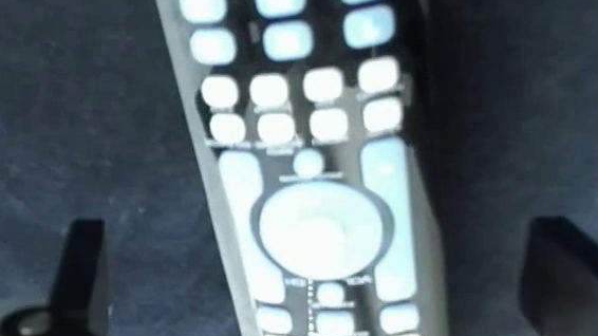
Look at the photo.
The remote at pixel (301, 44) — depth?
0.139 meters
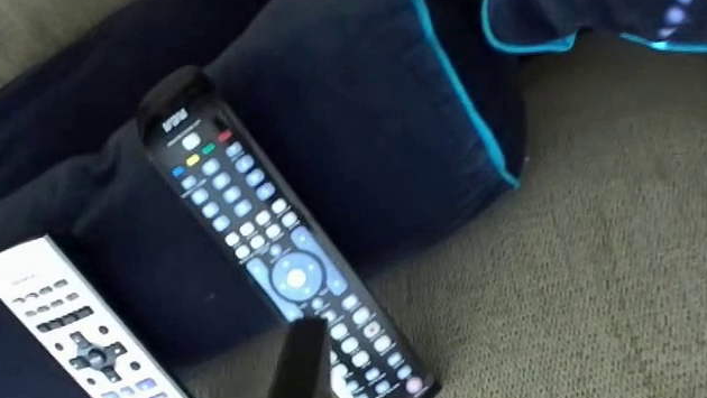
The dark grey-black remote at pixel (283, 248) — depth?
0.411 meters
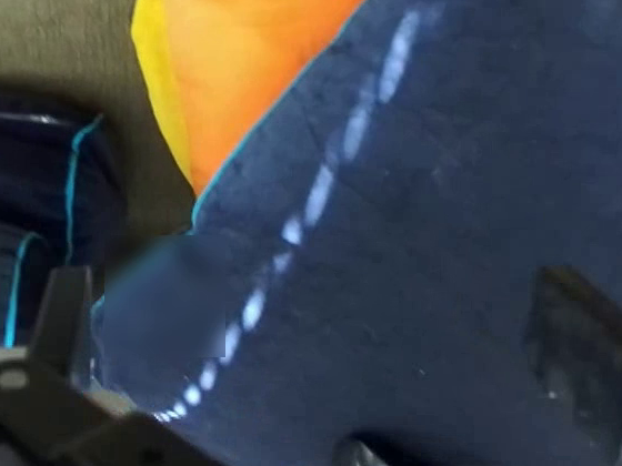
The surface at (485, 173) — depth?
0.422 meters
